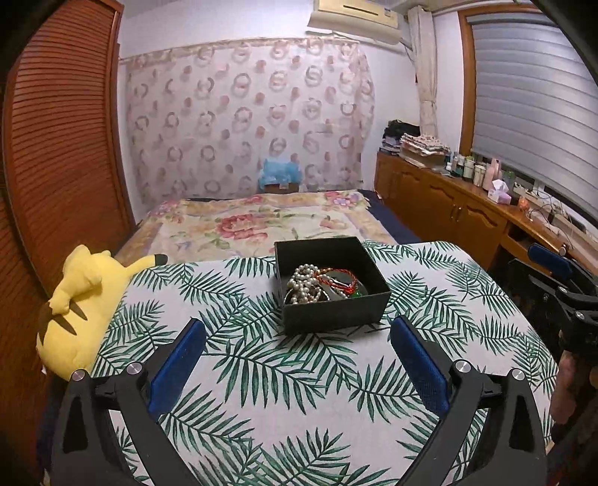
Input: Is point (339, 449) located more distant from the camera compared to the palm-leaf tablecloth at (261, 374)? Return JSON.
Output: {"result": false}
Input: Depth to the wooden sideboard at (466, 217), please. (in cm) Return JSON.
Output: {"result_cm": 115.6}
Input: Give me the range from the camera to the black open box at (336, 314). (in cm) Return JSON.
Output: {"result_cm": 25.8}
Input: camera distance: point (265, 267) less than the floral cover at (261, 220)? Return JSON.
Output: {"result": true}
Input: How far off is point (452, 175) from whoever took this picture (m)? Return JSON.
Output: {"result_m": 1.410}
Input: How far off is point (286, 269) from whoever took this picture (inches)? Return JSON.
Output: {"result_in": 14.0}
